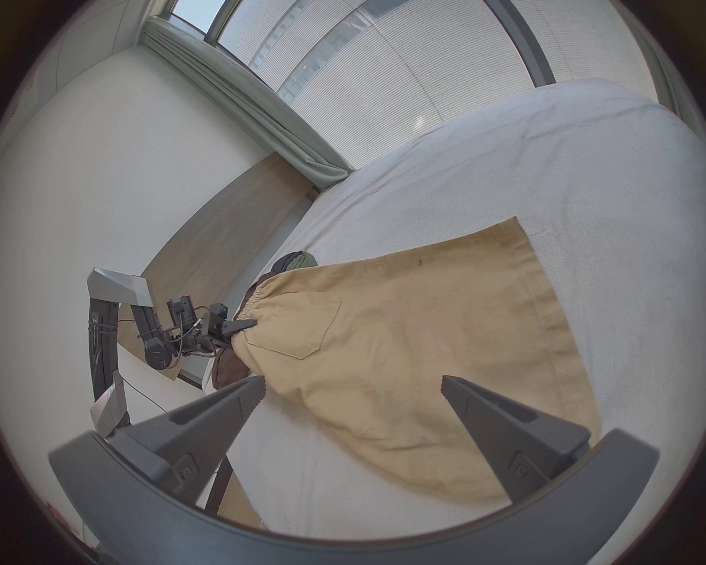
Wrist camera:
Please report how much more distance separates the camera from the spot at (241, 188) than from the spot at (340, 445). Report lengths in cm. Digits only.

80.3

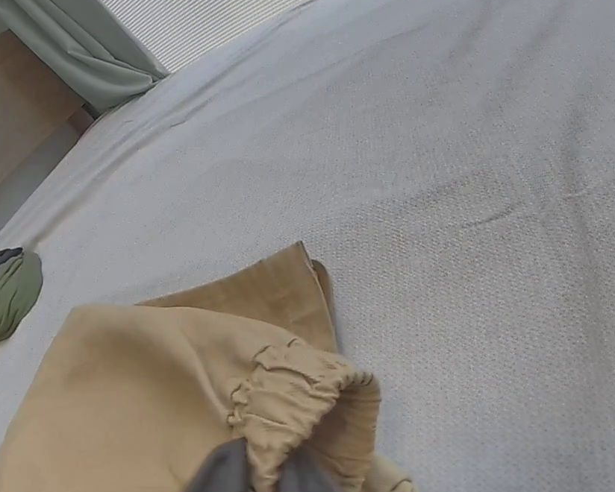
Please report how much more distance separates the camera from the spot at (22, 57) than from the spot at (345, 45). Report lengths in cm. Digits only.

56.1

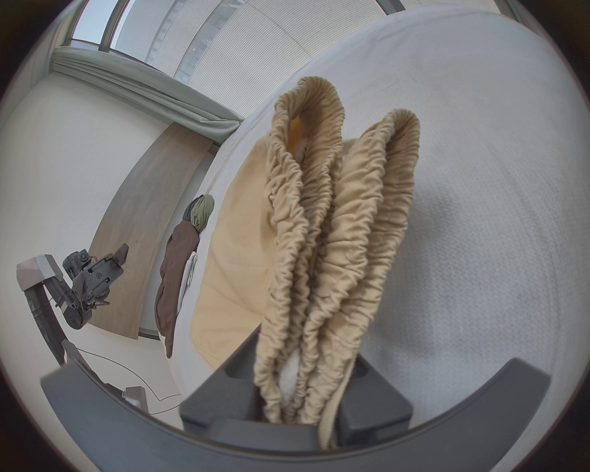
Please report how much more distance separates the camera from the spot at (224, 139) than from the spot at (361, 119). Report lengths in cm. Digits only.

96.6

